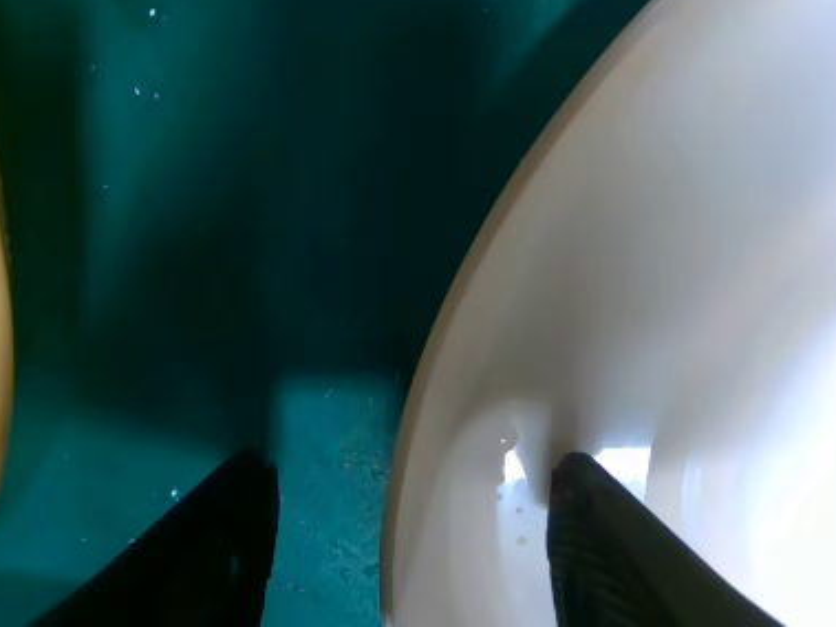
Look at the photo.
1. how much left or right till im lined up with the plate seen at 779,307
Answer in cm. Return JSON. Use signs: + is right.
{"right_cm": 5.1}
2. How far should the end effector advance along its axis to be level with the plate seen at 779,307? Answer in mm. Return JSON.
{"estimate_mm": 12}
